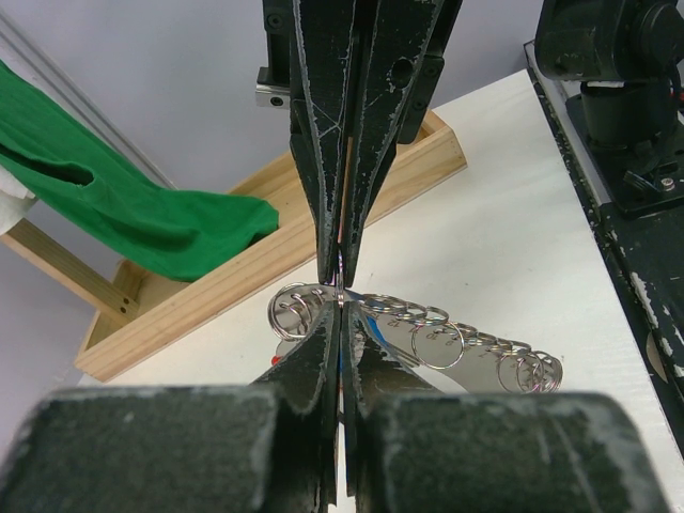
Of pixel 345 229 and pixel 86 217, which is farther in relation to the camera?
pixel 86 217

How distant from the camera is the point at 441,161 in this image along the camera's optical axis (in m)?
0.48

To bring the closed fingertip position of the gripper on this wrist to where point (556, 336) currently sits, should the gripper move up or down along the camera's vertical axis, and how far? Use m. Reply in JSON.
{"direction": "down", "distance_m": 0.038}

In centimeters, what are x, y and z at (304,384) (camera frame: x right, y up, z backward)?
(-0.8, -2.4, -7.8)

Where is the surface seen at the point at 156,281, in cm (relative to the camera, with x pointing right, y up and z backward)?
(-32.2, -4.3, -69.7)

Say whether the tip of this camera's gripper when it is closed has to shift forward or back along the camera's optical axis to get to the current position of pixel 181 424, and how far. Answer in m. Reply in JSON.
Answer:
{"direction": "back", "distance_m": 0.117}

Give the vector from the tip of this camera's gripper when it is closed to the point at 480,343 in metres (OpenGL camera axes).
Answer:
(0.063, -0.021, -0.042)

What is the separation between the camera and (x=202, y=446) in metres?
0.03

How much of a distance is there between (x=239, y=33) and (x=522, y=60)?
439 millimetres

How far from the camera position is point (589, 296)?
302 millimetres

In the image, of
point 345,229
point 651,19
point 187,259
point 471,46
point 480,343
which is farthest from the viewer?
point 471,46

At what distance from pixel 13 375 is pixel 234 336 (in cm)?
34.3

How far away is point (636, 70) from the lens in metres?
0.30

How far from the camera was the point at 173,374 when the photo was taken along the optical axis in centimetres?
50.2

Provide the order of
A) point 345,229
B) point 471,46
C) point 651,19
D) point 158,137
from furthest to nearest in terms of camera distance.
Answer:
point 158,137 > point 471,46 > point 651,19 > point 345,229

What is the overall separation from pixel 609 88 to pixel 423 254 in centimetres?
21.0

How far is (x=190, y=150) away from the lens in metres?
0.81

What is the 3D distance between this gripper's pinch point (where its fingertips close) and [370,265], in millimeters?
304

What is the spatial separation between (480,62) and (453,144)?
0.26 m

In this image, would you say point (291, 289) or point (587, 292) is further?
point (587, 292)

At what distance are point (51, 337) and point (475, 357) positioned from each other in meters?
0.67

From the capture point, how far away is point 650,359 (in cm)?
25.6

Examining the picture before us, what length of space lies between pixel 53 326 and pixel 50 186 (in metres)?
0.31

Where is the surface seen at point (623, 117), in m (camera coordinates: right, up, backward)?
(0.224, 0.113, -0.336)

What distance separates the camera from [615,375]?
0.26m

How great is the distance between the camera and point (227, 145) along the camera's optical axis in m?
0.79

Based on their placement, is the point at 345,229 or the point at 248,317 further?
the point at 248,317
